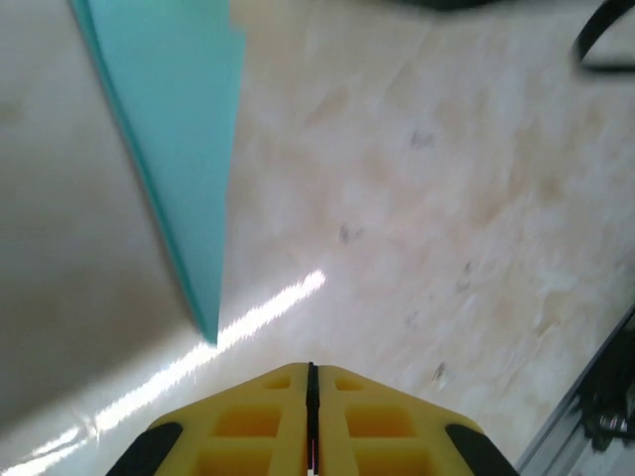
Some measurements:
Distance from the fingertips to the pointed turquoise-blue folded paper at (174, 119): 81 mm.
